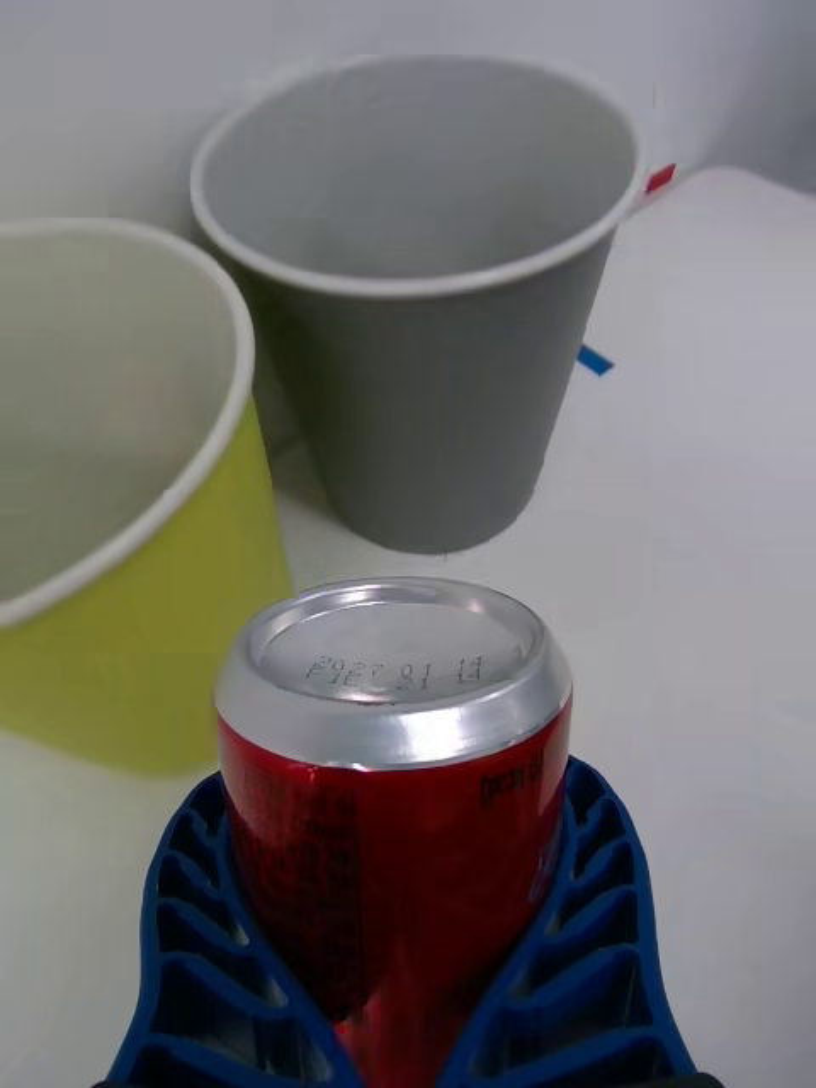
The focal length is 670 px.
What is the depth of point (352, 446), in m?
0.362
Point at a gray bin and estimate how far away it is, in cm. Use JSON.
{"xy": [425, 298], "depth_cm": 25.7}
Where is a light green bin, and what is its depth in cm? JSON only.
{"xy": [118, 510], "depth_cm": 39.9}
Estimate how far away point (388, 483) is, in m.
0.384
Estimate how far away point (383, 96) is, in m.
0.368
